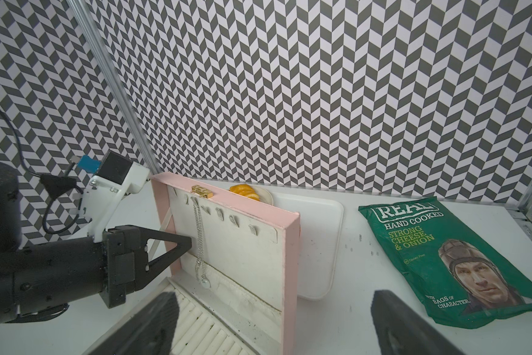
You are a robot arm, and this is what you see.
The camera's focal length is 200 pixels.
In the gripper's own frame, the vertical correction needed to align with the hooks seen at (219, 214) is 2.2 inches down.
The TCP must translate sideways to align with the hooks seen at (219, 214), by 2.2 inches left.
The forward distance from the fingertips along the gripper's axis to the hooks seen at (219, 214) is 5.5 inches.
